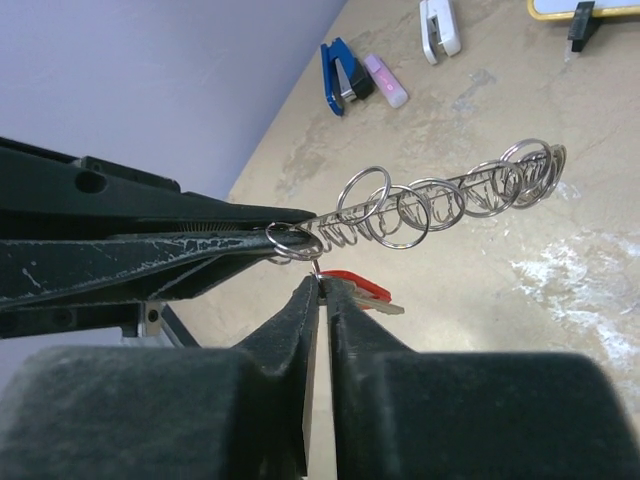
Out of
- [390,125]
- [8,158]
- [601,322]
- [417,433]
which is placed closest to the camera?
[417,433]

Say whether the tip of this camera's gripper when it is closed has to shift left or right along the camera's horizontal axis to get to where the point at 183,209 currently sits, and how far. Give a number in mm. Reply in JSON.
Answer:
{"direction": "left", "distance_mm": 51}

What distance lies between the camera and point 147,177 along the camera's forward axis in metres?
0.18

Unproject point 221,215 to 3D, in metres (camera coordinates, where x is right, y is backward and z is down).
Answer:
(-0.039, -0.145, -0.011)

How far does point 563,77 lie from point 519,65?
0.175 ft

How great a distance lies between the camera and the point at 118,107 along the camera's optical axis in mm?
557

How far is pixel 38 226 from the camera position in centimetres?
12.7

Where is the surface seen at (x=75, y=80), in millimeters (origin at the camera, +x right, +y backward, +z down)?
(-335, -517, -220)

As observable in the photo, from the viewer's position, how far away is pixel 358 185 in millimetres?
489

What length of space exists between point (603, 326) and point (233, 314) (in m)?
0.42

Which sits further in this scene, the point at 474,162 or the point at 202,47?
the point at 202,47

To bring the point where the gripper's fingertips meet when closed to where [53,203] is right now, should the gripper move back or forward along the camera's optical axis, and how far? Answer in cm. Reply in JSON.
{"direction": "back", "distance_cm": 2.4}

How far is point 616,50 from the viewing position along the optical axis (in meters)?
0.35

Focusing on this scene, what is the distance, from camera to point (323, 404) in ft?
0.37

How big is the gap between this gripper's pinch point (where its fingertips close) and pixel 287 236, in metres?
0.02

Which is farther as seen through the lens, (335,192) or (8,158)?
(335,192)

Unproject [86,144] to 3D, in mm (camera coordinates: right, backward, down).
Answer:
(-338, -546, -142)

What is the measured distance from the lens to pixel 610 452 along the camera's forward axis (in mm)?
30

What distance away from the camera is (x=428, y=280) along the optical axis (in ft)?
1.24

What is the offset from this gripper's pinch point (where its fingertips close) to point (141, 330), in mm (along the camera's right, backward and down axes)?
(-87, -36, 25)

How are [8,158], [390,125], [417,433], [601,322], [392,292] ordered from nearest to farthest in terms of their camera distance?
[417,433] → [8,158] → [601,322] → [392,292] → [390,125]

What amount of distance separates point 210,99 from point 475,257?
49.2cm

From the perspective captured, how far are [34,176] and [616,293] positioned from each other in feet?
1.13

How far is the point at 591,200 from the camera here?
0.32m

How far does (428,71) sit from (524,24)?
0.11 m

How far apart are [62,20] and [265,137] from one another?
312 millimetres
